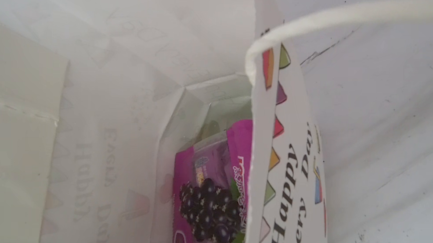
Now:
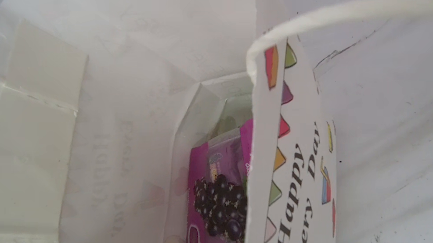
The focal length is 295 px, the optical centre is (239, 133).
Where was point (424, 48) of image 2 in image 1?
[401, 46]
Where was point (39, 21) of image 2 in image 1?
[6, 31]
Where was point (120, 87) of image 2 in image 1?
[95, 95]
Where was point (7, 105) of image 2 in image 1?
out of view
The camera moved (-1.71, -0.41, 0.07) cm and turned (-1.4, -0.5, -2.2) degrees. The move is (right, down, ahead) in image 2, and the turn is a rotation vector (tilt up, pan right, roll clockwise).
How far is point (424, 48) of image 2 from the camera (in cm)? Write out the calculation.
Same point in image 1: (401, 46)
Lens distortion: small, but non-square pixels can throw off triangulation
Depth ≈ 33.0 cm
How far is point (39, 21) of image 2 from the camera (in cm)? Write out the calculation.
Same point in image 1: (6, 31)
Lens distortion: small, but non-square pixels can throw off triangulation
Depth ≈ 18.2 cm
